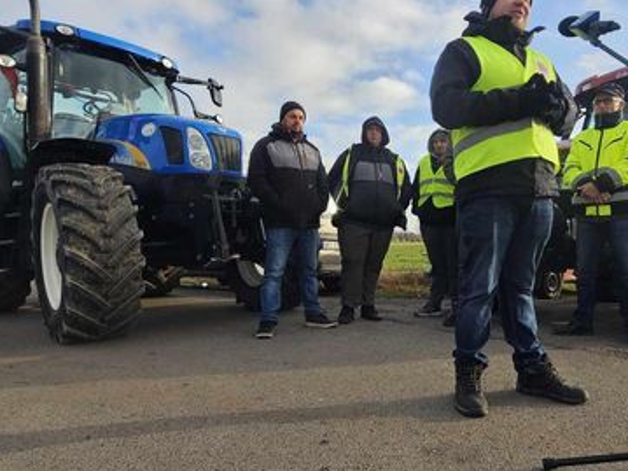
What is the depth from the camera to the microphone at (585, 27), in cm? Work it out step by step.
Edges: (559, 33), (616, 21)
True size across the view: about 20.5 cm
Size in the image = sqrt((616 - 559)^2 + (33 - 21)^2) = 58 px
Focal length: about 590 px
Distance = focal length * true size / size in the image = 590 * 20.5 / 58 = 208.5 cm
